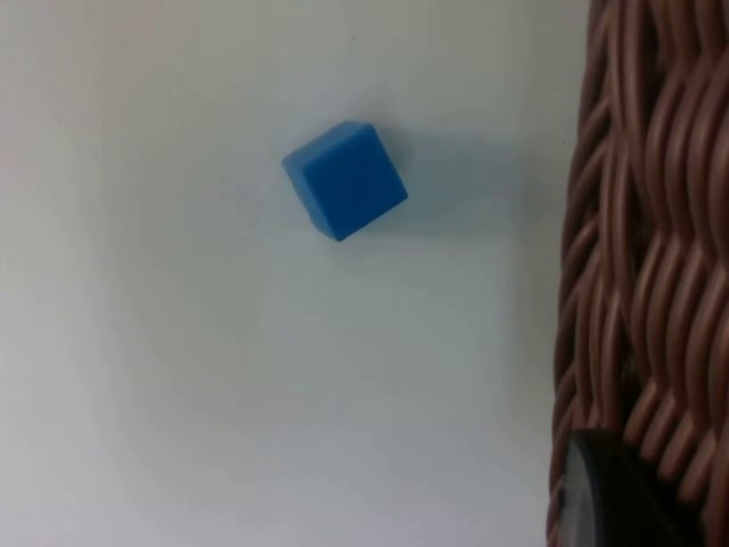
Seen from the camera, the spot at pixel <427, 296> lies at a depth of 0.286 m.
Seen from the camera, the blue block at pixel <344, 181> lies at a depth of 0.237 m.
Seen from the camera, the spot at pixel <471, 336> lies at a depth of 0.296 m.
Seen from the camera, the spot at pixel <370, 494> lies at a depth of 0.296 m.
